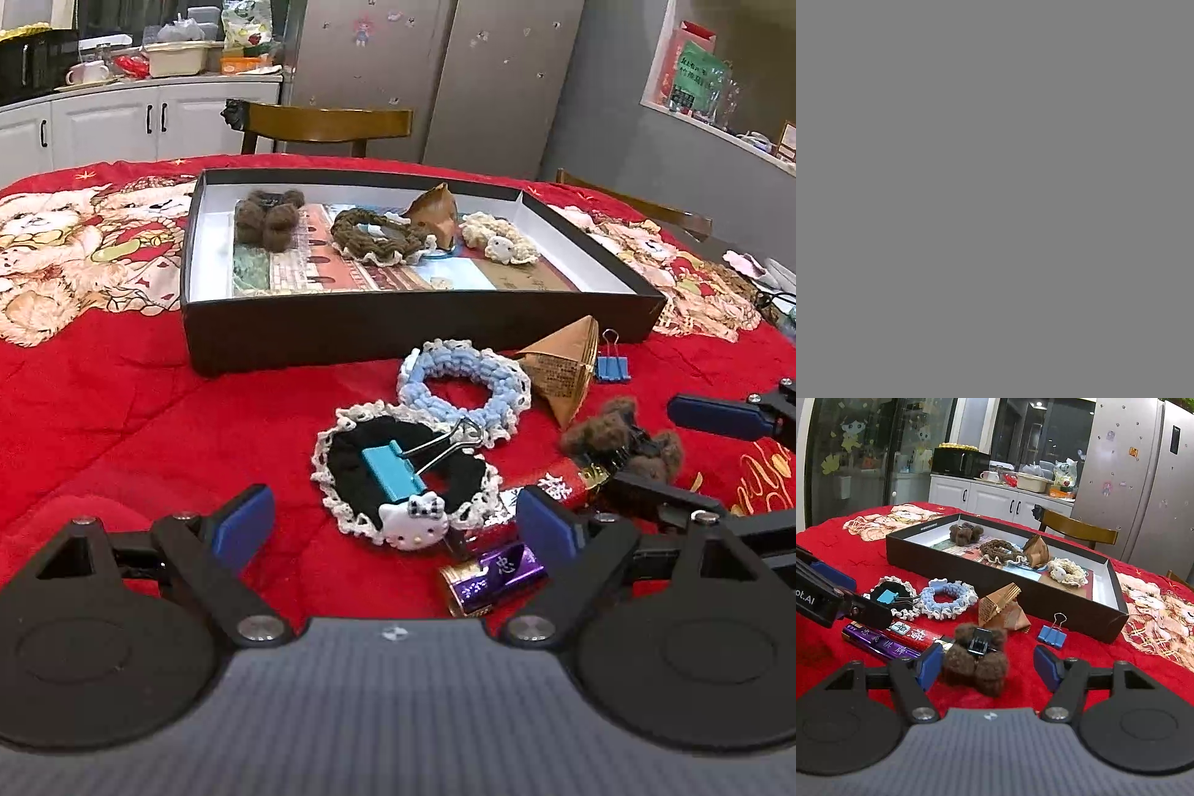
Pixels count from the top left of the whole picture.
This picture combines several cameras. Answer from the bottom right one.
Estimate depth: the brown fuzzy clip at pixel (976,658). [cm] The camera is separated from the brown fuzzy clip at pixel (976,658) by 16 cm.
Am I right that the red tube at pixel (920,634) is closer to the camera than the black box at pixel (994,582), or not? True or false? true
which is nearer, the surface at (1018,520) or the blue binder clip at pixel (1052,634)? Depth-wise, of the surface at (1018,520) and the blue binder clip at pixel (1052,634), the nearer is the blue binder clip at pixel (1052,634).
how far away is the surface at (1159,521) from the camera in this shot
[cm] The scene depth at the surface at (1159,521) is 109 cm.
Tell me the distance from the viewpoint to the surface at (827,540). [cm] In this image, the depth of the surface at (827,540) is roughly 33 cm.
